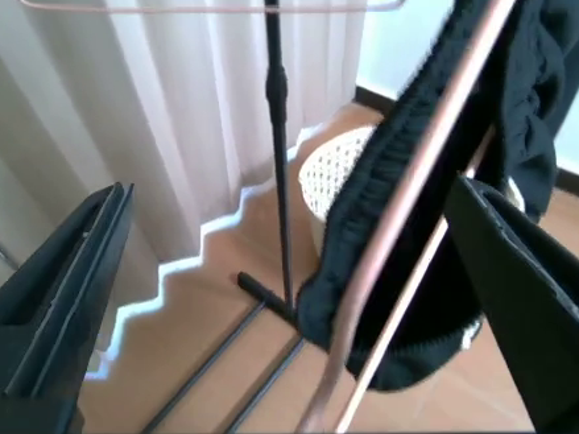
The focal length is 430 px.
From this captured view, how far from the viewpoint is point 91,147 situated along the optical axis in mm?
877

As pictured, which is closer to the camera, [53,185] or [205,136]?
[53,185]

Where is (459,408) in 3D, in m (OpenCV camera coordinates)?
(0.438, 0.495, 1.140)

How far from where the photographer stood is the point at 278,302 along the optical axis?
4.335ft

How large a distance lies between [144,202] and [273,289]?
0.521m

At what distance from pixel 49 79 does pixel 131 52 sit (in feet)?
0.570

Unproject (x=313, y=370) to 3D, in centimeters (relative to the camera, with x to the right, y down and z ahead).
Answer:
(6.5, 42.7, 120.5)

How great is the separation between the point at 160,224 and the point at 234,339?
0.409m

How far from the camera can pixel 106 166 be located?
0.926 meters

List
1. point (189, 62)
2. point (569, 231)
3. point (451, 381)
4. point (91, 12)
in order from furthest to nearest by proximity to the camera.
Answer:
point (569, 231), point (451, 381), point (189, 62), point (91, 12)

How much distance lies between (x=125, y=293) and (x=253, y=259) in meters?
0.445

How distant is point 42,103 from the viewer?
75.1 centimetres

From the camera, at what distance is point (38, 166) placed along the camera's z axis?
0.800 m

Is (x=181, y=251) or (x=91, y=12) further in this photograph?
(x=181, y=251)

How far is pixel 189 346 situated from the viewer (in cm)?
126.6

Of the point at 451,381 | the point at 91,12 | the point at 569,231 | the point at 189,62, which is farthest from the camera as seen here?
the point at 569,231

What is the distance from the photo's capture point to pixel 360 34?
1392mm

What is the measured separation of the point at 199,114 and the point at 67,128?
0.339m

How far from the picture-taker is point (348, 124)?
162.6 centimetres

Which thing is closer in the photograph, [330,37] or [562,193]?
[330,37]

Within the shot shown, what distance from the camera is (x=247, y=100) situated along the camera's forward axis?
1184 mm

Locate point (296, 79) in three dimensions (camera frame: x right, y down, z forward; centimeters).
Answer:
(1.9, -41.2, 129.2)

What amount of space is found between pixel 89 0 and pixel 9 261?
0.542m
